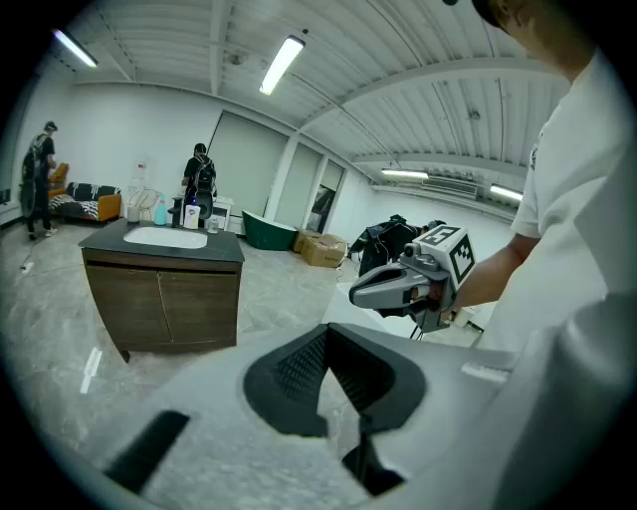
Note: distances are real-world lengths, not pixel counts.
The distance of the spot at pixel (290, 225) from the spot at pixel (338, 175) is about 2.1 m.
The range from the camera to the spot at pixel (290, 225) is 4.0 m.
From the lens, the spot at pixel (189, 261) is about 0.5 m away.
